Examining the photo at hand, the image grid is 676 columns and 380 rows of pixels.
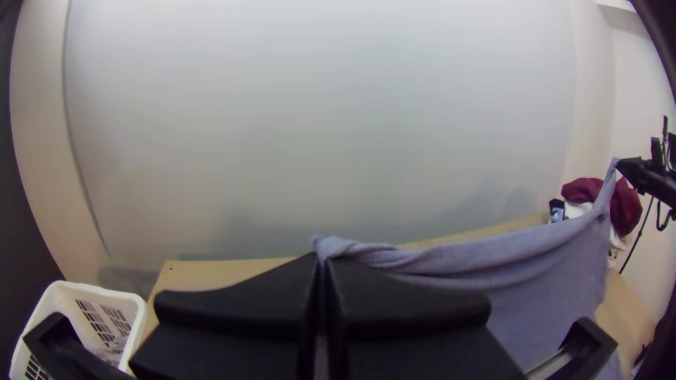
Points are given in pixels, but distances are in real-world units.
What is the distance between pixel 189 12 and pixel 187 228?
0.54 meters

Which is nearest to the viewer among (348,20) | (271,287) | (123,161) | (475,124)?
(271,287)

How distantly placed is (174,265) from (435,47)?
786 millimetres

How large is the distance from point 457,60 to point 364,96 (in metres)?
0.28

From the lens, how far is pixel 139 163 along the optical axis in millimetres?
490

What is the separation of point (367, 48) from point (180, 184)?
540 millimetres

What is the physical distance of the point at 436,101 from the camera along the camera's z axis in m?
0.52

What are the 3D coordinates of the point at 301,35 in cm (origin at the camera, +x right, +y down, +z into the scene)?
(-4.2, -33.2, 42.7)

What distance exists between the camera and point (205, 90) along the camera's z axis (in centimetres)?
45.0

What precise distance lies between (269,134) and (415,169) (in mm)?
368

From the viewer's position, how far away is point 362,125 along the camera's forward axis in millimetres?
528

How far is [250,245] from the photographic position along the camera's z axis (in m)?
0.62

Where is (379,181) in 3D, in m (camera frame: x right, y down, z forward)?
(0.146, -0.034, 0.592)

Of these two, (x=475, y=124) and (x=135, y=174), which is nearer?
(x=135, y=174)

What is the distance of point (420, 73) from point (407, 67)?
37 millimetres

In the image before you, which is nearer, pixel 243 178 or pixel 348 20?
pixel 348 20

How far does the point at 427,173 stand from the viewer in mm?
599

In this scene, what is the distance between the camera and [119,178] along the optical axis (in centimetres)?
49.5

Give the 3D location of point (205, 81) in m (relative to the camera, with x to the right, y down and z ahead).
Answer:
(-0.250, -0.244, 0.442)

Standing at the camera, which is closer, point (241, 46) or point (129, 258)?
point (241, 46)

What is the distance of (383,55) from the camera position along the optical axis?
1.517 ft

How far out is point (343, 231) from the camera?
2.094 feet

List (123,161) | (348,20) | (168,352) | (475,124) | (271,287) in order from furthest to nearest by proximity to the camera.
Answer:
(475,124)
(123,161)
(348,20)
(271,287)
(168,352)
